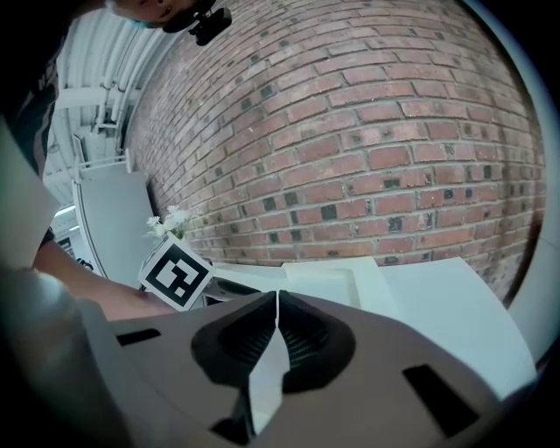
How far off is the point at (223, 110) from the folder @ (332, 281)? About 26.0 inches.
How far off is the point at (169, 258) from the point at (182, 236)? About 17.7 inches.
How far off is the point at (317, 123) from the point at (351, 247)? About 13.9 inches.
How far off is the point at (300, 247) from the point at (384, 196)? About 11.2 inches.
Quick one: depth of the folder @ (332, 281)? 12.0 inches, roughly.
